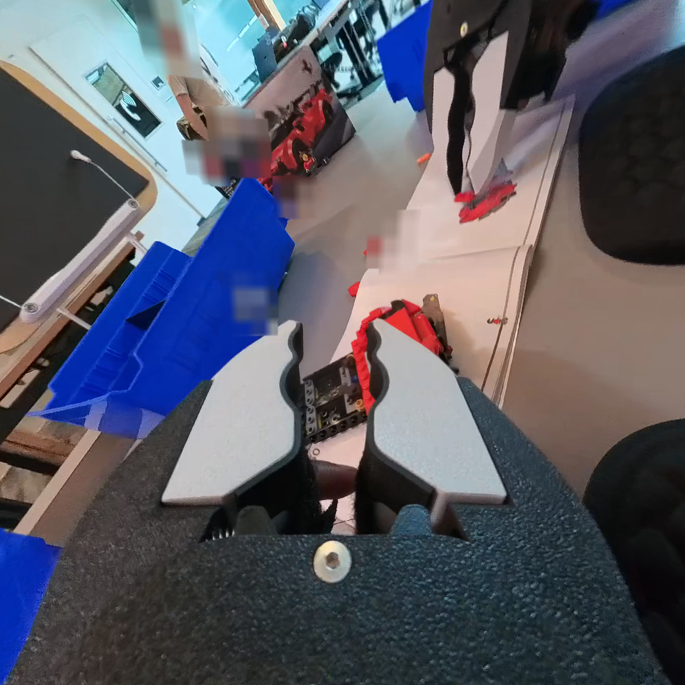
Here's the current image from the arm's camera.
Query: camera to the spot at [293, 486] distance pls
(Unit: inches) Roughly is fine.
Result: About 3 inches
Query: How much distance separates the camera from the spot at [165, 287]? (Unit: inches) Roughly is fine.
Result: About 18 inches
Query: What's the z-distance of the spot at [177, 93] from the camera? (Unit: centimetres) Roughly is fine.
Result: About 177 centimetres
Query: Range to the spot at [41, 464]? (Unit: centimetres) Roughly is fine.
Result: About 144 centimetres
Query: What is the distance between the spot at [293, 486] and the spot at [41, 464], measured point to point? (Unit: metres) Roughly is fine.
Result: About 2.05 metres
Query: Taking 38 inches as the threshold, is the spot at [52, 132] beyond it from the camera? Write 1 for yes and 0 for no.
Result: 0
